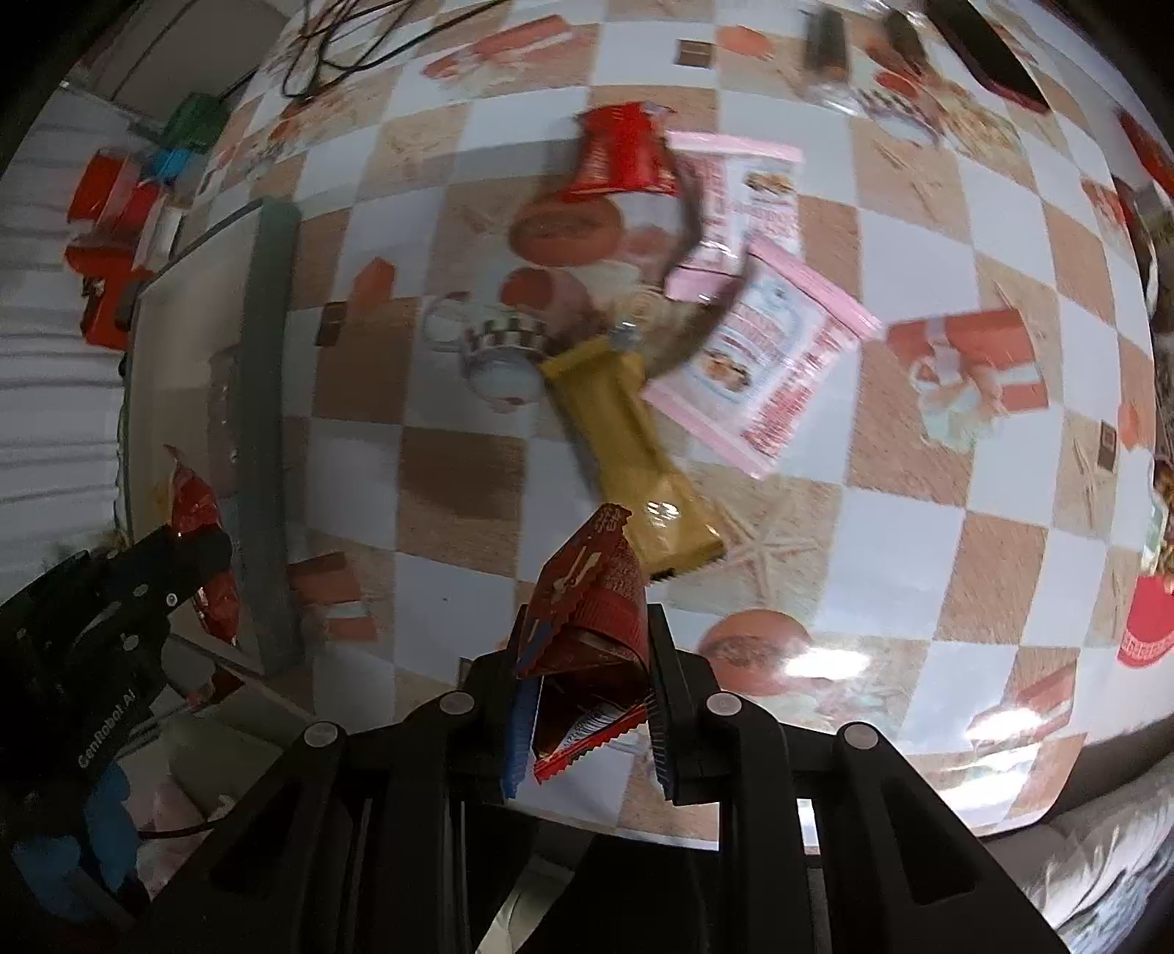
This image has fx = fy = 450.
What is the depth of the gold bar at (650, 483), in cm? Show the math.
True size ≈ 9.2 cm
Endpoints: (578, 344), (695, 569)
Size in the image = √((695 − 578)² + (569 − 344)²) = 254 px
Distance = focal length × true size ÷ size in the image = 450 × 9.2 ÷ 254 = 16.3 cm
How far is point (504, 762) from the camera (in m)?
0.065
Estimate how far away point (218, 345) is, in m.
0.205
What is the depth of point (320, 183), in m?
0.181
